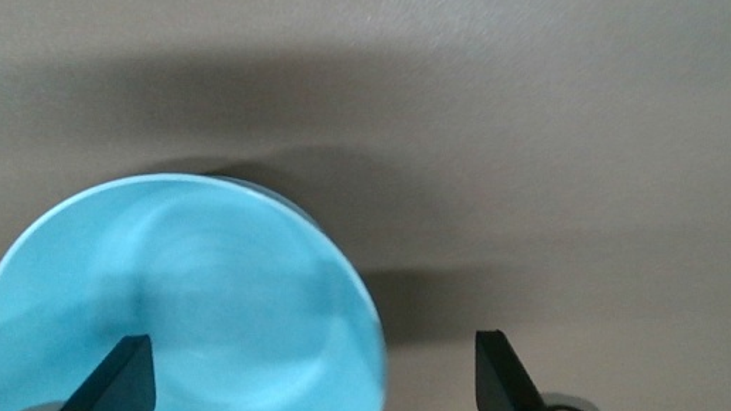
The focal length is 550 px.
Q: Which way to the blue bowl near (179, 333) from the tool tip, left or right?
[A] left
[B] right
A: A
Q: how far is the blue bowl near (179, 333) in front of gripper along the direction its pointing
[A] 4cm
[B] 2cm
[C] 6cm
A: A
